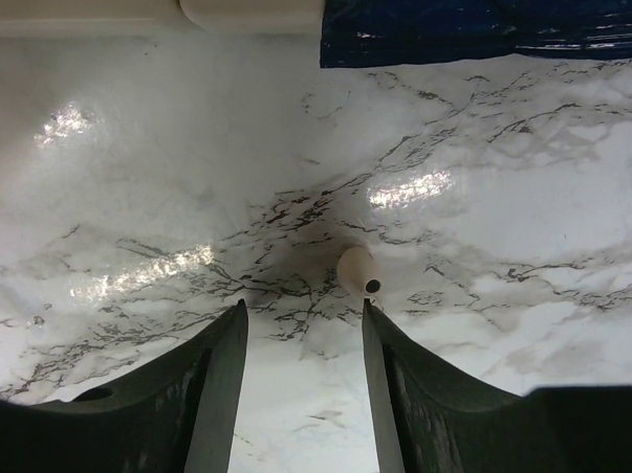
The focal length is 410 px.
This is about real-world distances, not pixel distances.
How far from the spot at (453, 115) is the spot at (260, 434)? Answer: 16.0 centimetres
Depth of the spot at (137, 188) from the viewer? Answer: 13.6 centimetres
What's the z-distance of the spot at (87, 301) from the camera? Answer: 15.4 centimetres
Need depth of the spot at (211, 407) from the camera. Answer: 9.8 centimetres
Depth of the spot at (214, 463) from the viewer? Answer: 10.0 centimetres
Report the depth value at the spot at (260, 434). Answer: 19.0 centimetres
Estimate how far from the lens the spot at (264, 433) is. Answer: 19.0 centimetres
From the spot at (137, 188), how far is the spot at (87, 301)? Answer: 5.2 centimetres
